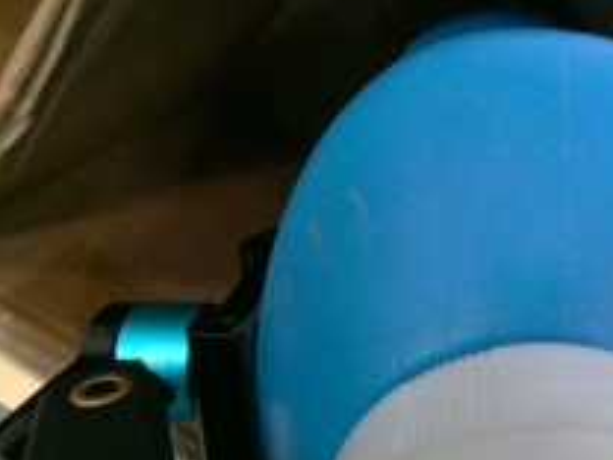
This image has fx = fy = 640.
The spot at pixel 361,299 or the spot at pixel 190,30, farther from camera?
My answer is the spot at pixel 190,30.
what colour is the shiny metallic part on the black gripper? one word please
teal
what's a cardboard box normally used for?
it's normally used for storing or shipping things.
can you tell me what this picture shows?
a rounded blue plastic container with a ridged white cap sits close to the camera, with a black and teal gripper part beside it and brown cardboard behind.
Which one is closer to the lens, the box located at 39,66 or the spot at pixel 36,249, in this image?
The box located at 39,66 is closer.
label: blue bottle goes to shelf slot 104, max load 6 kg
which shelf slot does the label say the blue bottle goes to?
slot 104
